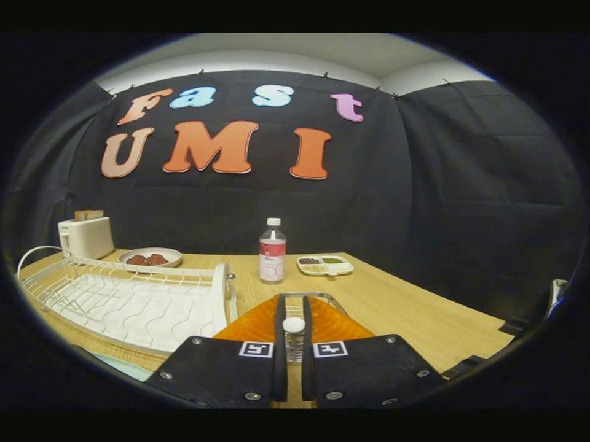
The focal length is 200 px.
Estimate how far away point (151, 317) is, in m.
0.235
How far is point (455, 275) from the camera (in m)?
0.598
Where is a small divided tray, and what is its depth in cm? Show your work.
Pixel: (326, 265)
Opposite edges: (297, 265), (353, 265)
Size in the image = 353 - 297 = 56 px
True size ~ 16.7 cm
Depth = focal length * true size / size in the image = 200 * 16.7 / 56 = 59.6 cm
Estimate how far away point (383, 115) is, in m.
0.768
